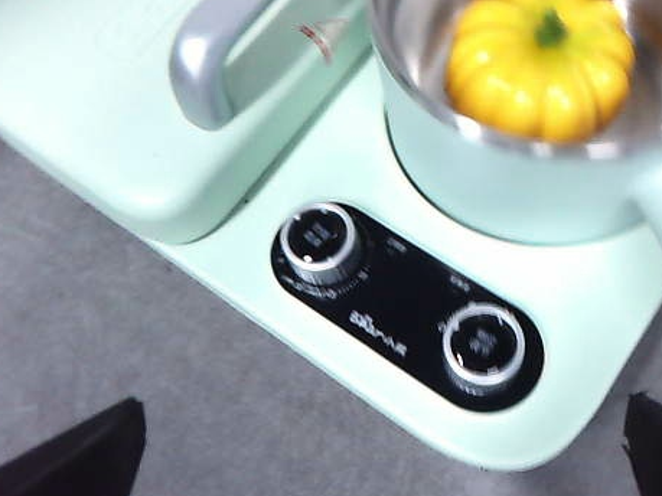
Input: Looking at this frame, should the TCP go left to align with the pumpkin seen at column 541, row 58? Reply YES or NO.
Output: NO.
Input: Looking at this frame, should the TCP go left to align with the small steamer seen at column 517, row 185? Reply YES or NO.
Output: NO.
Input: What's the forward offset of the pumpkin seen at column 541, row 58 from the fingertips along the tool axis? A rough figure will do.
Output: About 17 cm.
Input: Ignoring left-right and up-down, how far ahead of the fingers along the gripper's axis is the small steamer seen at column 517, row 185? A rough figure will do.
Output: About 13 cm.
